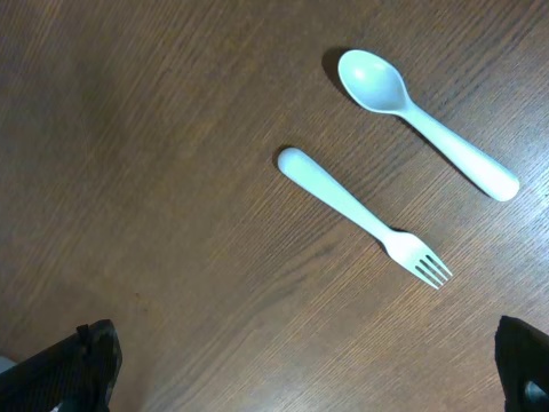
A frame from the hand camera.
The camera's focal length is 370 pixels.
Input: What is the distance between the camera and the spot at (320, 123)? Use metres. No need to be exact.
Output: 0.28m
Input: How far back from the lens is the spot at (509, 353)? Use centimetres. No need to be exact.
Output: 8cm
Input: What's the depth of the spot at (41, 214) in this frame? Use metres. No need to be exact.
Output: 0.34m
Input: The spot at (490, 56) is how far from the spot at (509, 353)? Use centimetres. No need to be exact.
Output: 23cm
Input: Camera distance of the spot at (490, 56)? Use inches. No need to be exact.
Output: 10in
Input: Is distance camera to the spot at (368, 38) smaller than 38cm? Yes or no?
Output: yes
